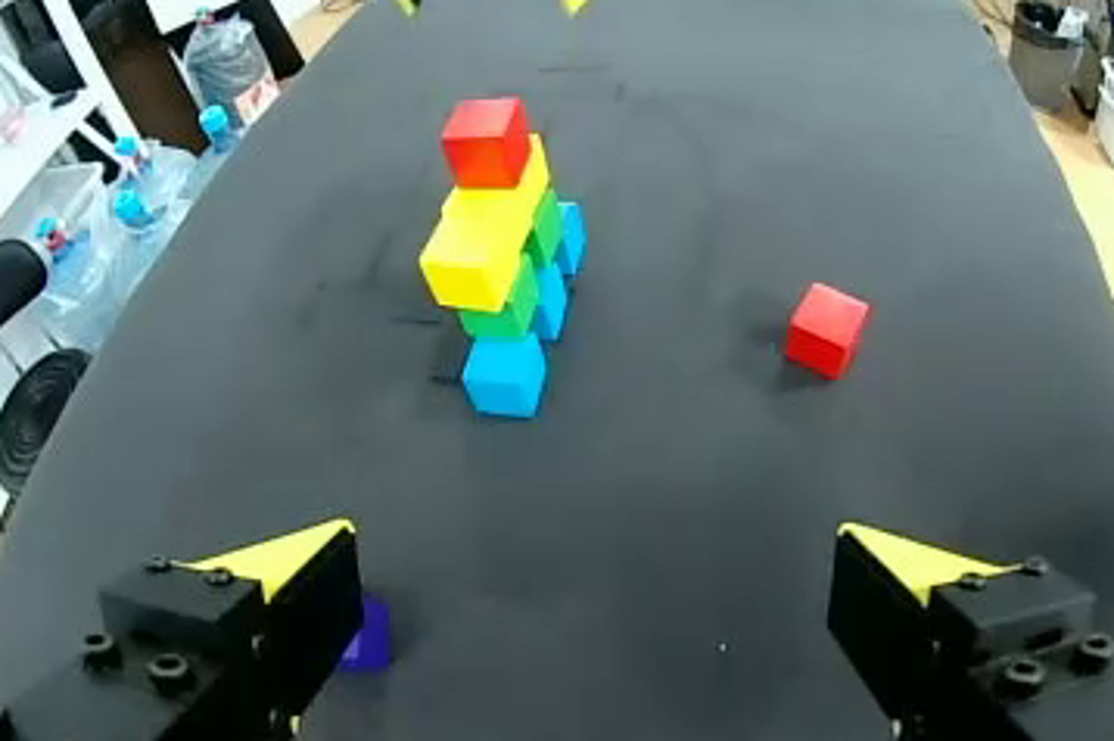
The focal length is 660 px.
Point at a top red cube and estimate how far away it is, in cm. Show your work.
Location: (483, 138)
Edges: (485, 101), (485, 185)
Span in the image = 185 - 101 = 84 px
Real span ≈ 3.8 cm
Distance = focal length × real span / span in the image = 660 × 3.8 / 84 = 29.9 cm
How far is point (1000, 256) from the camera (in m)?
0.344
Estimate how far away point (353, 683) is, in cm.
23.7
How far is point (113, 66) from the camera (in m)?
1.399
